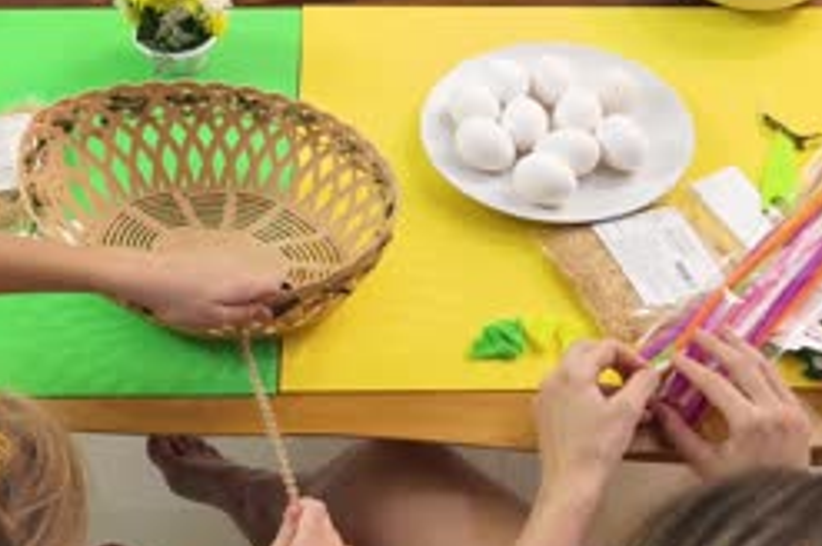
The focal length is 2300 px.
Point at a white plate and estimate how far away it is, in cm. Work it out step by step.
Position in the image: (600, 181)
Endpoints: (424, 131), (690, 148)
Apparent size = sqrt((690 - 424)**2 + (148 - 131)**2) = 267 px
Physical size ~ 20.9 cm
Distance = focal length * physical size / apparent size = 2300 * 20.9 / 267 = 180.0 cm
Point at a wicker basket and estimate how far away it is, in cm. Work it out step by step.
Position in the image: (214, 181)
Endpoints: (21, 141), (391, 221)
Apparent size = sqrt((391 - 21)**2 + (221 - 141)**2) = 379 px
Physical size ~ 29.1 cm
Distance = focal length * physical size / apparent size = 2300 * 29.1 / 379 = 176.6 cm
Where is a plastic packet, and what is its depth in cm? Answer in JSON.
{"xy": [797, 258], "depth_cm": 170.2}
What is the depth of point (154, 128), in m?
1.772
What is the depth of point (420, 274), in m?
1.734
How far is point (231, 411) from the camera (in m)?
1.652
